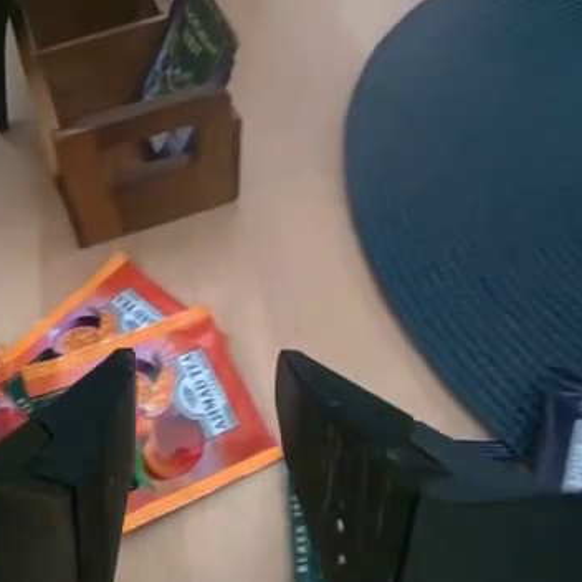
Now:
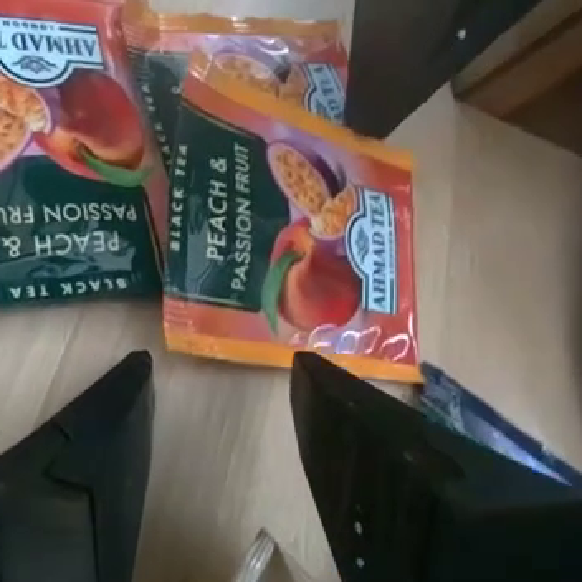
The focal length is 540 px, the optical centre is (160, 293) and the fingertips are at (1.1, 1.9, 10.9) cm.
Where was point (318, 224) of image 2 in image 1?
[151, 406]
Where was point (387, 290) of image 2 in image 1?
[223, 413]
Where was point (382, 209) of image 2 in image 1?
[196, 361]
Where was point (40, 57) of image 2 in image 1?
out of view
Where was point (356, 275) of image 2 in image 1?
[193, 420]
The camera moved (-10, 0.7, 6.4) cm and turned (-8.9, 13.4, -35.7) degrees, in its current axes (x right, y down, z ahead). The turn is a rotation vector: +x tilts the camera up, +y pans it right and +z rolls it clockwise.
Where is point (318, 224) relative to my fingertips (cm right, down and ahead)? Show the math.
Match in image 1: (151, 406)
Lens distortion: small
With the camera's turn undone = (151, 406) rotated by (8.9, -13.4, 35.7) degrees = (-10, 262)
Disparity in x = -10 - 318 = -328 px
Pixels from centre = -10 - 160 = -170 px
Depth = (focal length × move right - pixels from centre × move ahead) / disparity = (540 × (-10) - (-170) × 6.4) / (-328) = (-5400 - (-1088)) / (-328) = -4312 / (-328) = 13.1 cm
Right of the camera = (x - centre x) × depth / focal length = (318 - 160) × 13.1 / 540 = 3.8 cm
Down from the camera = (y - centre y) × depth / focal length = (224 - 293) × 13.1 / 540 = -1.7 cm
Offset = (right, down, depth) - fingertips = (3.8, -1.7, 13.1) - (1.1, 1.9, 10.9) = (2.7, -3.6, 2.2) cm
Between the fingers? no
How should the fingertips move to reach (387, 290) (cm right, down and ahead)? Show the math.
Match in image 1: (223, 413)
Lens distortion: small
With the camera's turn undone = (223, 413) rotated by (8.9, -13.4, 35.7) degrees = (48, 309)
Disparity in x = 48 - 387 = -339 px
Pixels from centre = 48 - 160 = -112 px
Depth = (focal length × move right - pixels from centre × move ahead) / disparity = (540 × (-10) - (-112) × 6.4) / (-339) = (-5400 - (-716.8)) / (-339) = -4683.2 / (-339) = 13.8 cm
Right of the camera = (x - centre x) × depth / focal length = (387 - 160) × 13.8 / 540 = 5.8 cm
Down from the camera = (y - centre y) × depth / focal length = (290 - 293) × 13.8 / 540 = -0.1 cm
Offset = (right, down, depth) - fingertips = (5.8, -0.1, 13.8) - (1.1, 1.9, 10.9) = (4.7, -2.0, 2.9) cm
Between the fingers? no
